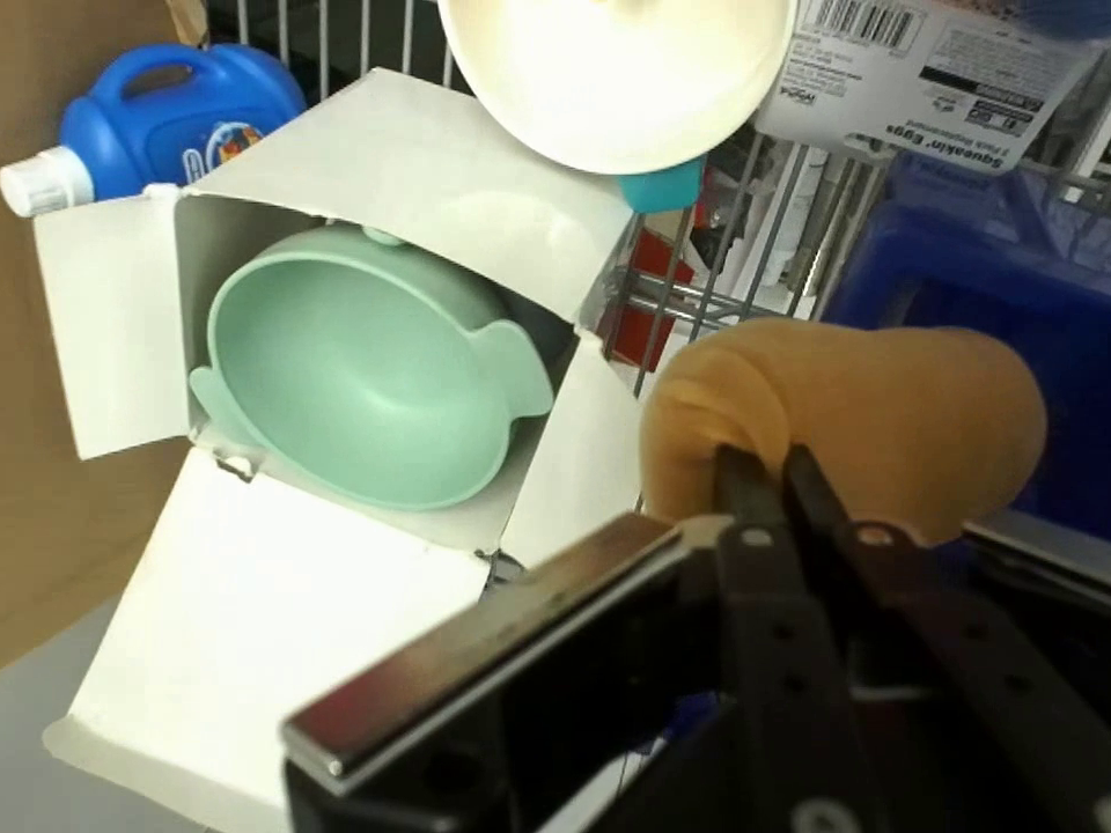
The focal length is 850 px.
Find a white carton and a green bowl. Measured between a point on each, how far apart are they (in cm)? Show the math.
White carton: at (294, 580), depth ~ 35.8 cm
Green bowl: at (372, 377), depth ~ 35.2 cm
Difference across the image ~ 9.2 cm
Depth difference = 35.8 - 35.2 = 0.6 cm
Straight-line distance = sqrt(difference across the image**2 + depth difference**2) = sqrt(9.2**2 + 0.6**2) = 9.2 cm
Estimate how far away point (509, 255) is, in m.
0.300
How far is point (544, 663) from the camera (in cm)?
9.9
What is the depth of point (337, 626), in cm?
35.8
